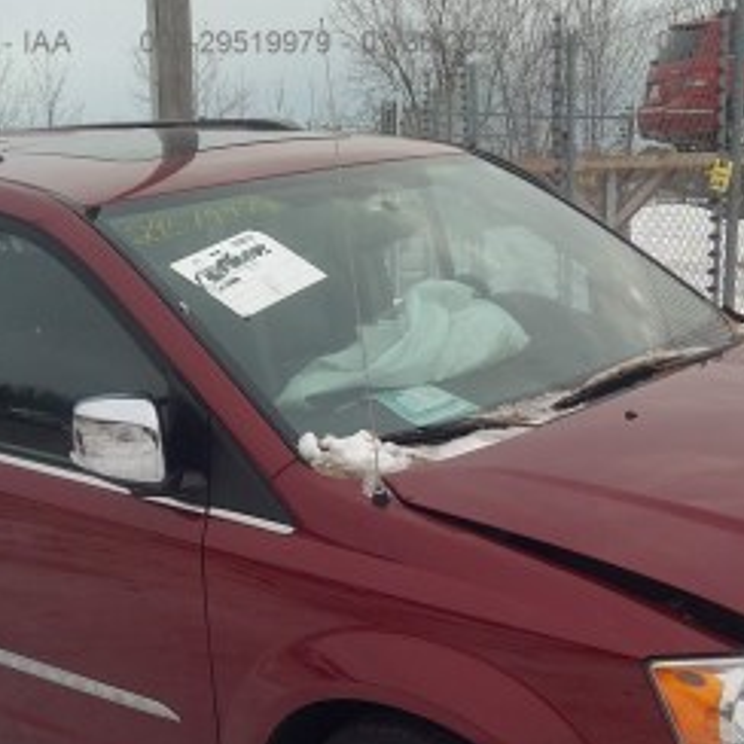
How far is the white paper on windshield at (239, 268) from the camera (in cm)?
315.2
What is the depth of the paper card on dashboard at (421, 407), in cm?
304.3
